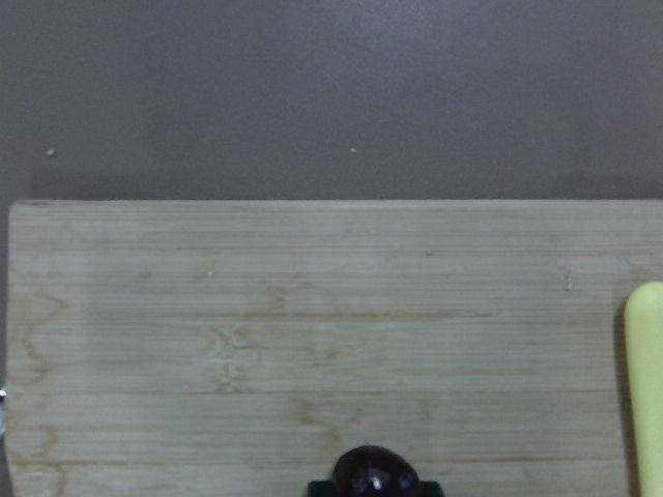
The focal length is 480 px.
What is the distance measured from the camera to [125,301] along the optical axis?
0.535 ft

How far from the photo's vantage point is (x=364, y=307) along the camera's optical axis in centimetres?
16.5

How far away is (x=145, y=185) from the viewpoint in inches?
6.91

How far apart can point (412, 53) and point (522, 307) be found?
10.1 cm

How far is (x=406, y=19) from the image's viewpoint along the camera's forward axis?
180 millimetres

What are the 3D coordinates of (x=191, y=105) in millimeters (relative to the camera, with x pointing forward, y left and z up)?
(178, 53, 53)

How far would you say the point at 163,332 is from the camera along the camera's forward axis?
16.3cm

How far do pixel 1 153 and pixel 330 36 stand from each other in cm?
12.9

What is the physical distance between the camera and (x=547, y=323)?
0.167 metres

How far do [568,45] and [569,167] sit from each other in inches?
1.85

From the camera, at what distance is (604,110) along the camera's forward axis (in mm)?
179

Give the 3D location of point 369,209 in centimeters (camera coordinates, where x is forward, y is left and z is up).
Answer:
(16.7, -1.3, 1.3)

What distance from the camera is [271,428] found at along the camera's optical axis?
6.40 inches

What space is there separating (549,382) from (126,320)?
14.7cm

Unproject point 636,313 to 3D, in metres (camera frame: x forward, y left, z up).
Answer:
(0.161, -0.102, -0.022)

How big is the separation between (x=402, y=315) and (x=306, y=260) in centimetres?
3.8

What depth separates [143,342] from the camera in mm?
163

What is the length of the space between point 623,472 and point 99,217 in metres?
0.201
